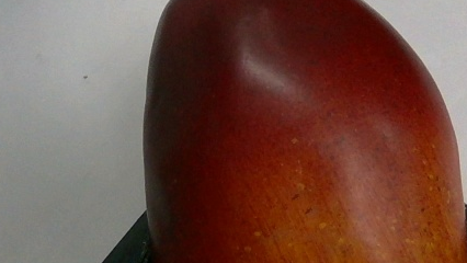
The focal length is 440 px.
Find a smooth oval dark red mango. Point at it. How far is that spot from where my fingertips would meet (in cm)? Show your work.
Where the fingertips would meet: at (301, 204), depth ≈ 10.0 cm
Smooth oval dark red mango: at (305, 194), depth ≈ 6.4 cm
Ahead = object depth − fingertip depth = 6.4 − 10.0 = -3.6 cm
Right of the fingertips ≈ -0.3 cm
Down from the fingertips ≈ -1.0 cm
Distance = √(ahead² + right² + down²) = √((-3.6)² + (-0.3)² + (-1.0)²) = 3.7 cm
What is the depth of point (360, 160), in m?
0.07
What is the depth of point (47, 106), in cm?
16.1
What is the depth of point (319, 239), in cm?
6.2
